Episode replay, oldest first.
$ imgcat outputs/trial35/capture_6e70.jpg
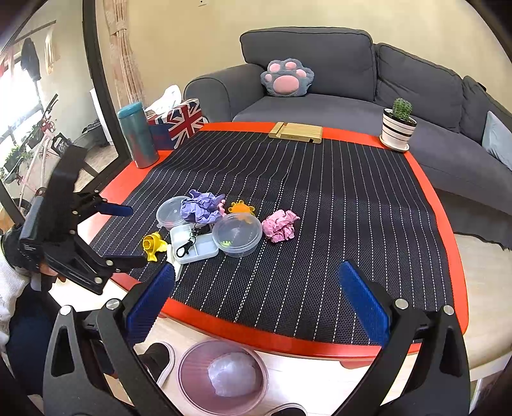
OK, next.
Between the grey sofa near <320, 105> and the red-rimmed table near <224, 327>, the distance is 35 inches.
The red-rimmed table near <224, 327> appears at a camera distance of 7 inches.
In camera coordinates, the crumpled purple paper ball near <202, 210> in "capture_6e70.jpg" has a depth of 9 inches.
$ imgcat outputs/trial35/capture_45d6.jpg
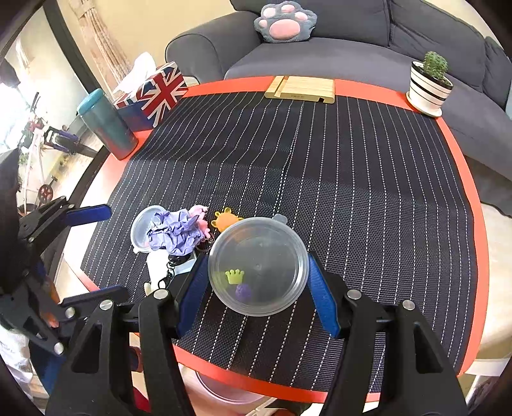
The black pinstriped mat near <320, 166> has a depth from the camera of 9 inches.
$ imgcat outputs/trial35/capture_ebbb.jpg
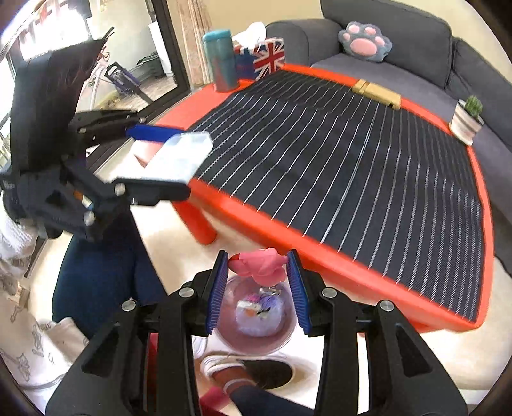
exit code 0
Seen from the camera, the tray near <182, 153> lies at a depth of 6 inches.
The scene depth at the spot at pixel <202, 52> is 42 inches.
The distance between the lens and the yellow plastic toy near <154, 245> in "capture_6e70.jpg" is 9 inches.
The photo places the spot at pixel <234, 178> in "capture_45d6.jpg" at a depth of 9 inches.
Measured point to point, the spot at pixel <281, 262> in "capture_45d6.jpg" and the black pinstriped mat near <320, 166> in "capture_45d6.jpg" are 6 inches apart.
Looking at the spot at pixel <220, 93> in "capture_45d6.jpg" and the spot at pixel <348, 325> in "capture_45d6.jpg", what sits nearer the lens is the spot at pixel <348, 325> in "capture_45d6.jpg".
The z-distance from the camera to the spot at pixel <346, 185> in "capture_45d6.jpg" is 8 inches.
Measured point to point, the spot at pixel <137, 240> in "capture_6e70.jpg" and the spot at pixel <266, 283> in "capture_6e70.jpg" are 8 inches apart.
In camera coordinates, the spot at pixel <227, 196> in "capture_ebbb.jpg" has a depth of 10 inches.
